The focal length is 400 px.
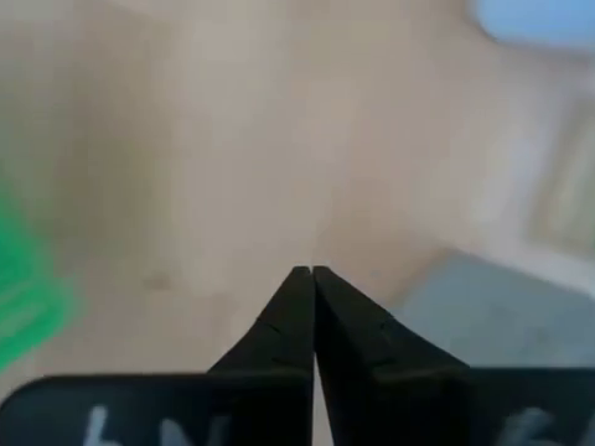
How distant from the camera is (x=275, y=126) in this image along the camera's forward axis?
205 millimetres

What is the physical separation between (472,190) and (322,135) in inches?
4.91

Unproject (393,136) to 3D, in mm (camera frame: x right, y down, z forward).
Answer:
(56, -51, 238)

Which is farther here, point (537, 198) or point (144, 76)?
point (537, 198)

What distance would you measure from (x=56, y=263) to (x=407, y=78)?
207mm

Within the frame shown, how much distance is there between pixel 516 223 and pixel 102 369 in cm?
29.7

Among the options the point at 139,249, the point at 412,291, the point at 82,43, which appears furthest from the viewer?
the point at 412,291

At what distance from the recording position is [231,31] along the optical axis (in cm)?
18.2

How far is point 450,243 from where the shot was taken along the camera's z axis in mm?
288

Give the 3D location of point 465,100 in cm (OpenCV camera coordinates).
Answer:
(10.3, -7.5, 25.2)

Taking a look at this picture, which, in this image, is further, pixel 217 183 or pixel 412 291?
pixel 412 291

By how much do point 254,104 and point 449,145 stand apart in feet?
0.435

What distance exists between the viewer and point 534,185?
304 millimetres

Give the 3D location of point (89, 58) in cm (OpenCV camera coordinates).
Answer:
(-8.7, -6.9, 16.2)

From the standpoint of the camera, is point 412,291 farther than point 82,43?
Yes

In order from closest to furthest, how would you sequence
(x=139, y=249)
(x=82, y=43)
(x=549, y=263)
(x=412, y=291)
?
1. (x=82, y=43)
2. (x=139, y=249)
3. (x=412, y=291)
4. (x=549, y=263)

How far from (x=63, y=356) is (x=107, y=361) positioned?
0.021 metres

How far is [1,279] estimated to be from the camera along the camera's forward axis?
171 mm

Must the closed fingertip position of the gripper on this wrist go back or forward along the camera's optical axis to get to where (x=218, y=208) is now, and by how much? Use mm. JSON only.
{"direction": "forward", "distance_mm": 96}

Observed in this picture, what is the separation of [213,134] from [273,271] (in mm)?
86

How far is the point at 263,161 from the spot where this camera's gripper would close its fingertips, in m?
0.113

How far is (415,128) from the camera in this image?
0.797 ft

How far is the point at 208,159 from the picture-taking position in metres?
0.196

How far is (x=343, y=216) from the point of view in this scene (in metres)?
0.241

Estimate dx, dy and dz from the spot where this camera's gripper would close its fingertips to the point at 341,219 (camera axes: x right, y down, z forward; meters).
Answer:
(0.022, -0.020, 0.132)

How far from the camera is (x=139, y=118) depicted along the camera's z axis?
17.6 cm

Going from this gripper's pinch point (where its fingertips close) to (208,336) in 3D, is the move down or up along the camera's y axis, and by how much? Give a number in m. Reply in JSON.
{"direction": "down", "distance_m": 0.047}
